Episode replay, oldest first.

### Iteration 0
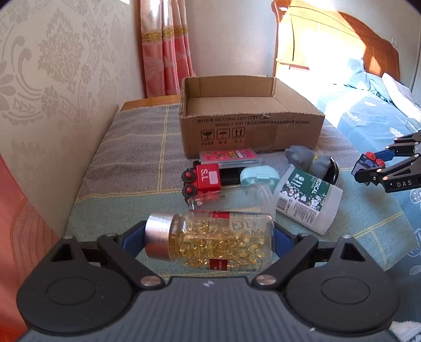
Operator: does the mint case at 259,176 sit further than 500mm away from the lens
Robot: No
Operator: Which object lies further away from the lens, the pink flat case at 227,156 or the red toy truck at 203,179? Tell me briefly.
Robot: The pink flat case is further away.
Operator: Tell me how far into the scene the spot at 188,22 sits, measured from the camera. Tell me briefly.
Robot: 1087mm, roughly.
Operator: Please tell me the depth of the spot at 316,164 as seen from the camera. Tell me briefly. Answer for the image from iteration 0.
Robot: Roughly 263mm from the viewpoint.

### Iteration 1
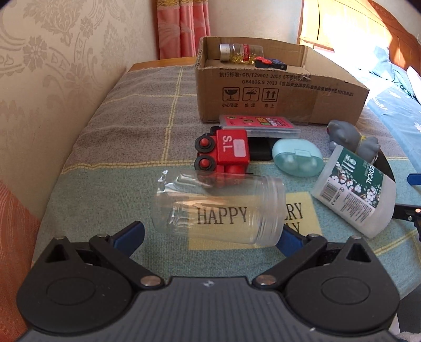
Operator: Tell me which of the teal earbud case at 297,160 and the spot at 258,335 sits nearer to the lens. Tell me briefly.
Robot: The closer one is the spot at 258,335.
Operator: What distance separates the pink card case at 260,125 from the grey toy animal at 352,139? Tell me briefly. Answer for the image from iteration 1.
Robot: 116mm or so.
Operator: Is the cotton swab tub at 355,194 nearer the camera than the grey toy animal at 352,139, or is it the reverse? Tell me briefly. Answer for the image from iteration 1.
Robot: The cotton swab tub is closer to the camera.
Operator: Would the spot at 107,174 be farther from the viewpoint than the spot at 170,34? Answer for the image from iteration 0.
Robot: No
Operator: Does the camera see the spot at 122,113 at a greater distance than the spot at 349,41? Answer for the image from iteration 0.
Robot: No
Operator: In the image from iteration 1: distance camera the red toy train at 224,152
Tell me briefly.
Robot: The red toy train at 224,152 sits about 174mm away.
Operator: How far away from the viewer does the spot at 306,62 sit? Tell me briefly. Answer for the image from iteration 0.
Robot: I'd say 1193mm.
